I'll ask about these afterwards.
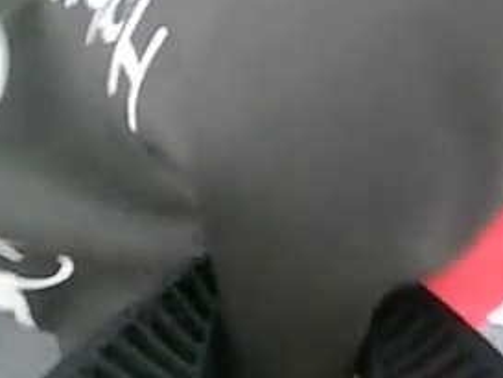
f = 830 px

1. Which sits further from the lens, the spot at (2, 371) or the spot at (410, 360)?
spot at (2, 371)
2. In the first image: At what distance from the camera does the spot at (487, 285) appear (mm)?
230
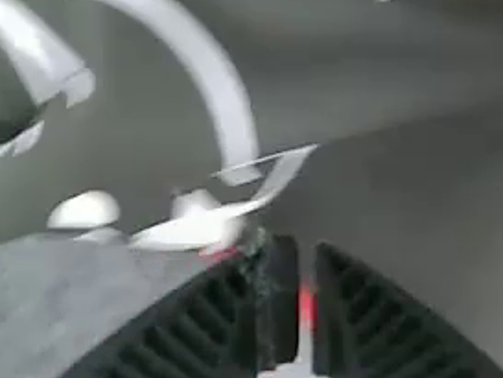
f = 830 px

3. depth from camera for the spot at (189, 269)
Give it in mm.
244
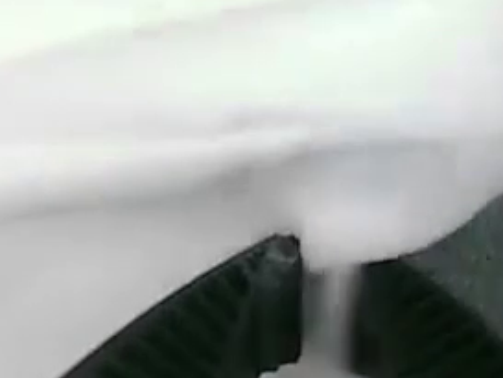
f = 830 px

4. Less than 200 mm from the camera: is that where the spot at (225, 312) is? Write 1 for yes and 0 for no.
1
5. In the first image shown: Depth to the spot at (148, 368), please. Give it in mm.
102
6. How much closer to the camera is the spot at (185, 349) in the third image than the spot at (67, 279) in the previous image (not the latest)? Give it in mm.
139
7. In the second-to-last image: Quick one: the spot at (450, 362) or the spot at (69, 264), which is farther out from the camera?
spot at (69, 264)
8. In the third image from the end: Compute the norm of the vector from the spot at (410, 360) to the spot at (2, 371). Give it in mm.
188
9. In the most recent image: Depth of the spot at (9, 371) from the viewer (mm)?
157
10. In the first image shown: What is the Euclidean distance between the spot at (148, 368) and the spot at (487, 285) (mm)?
150
